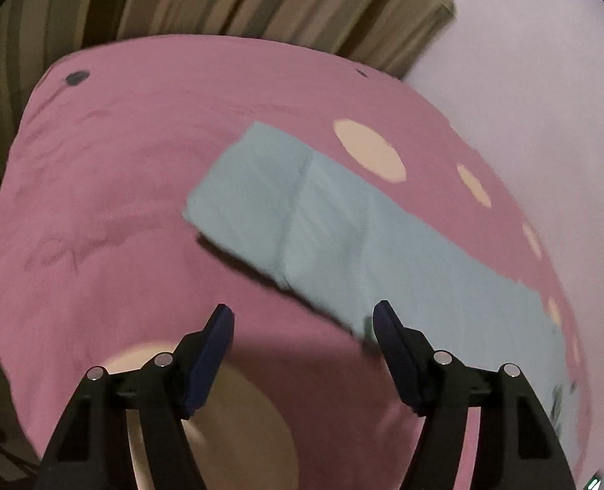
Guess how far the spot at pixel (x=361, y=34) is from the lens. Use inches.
approx. 19.7 inches

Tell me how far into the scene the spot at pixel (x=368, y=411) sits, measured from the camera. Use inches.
approx. 4.7 inches

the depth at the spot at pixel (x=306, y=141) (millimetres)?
approx. 233 millimetres

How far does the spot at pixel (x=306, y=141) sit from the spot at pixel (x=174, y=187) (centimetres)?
approx. 13.8 centimetres

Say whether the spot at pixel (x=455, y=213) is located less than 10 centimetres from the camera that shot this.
no

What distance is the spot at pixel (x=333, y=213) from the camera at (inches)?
approx. 6.4 inches

